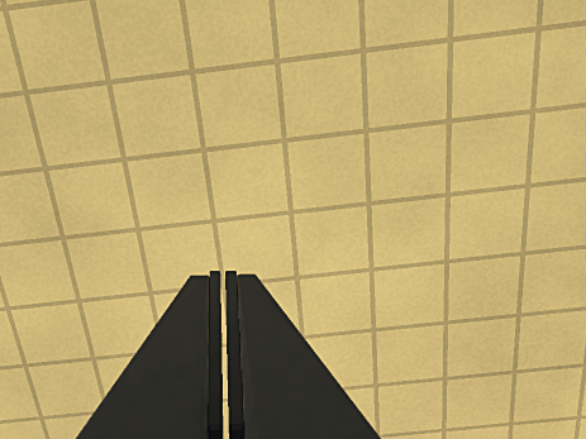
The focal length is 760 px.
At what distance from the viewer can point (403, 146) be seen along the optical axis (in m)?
0.157

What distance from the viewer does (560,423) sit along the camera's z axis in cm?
19.6

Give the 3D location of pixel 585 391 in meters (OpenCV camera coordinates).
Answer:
(0.070, 0.042, 0.192)

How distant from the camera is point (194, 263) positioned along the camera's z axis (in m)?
0.166

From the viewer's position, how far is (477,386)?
18.9 centimetres

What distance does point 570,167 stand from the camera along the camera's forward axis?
163 mm

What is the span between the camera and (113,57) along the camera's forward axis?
143 mm

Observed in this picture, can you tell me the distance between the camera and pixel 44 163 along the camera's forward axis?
15.2 cm

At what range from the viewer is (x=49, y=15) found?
0.453 ft

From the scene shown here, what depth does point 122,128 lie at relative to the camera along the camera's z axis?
0.150m
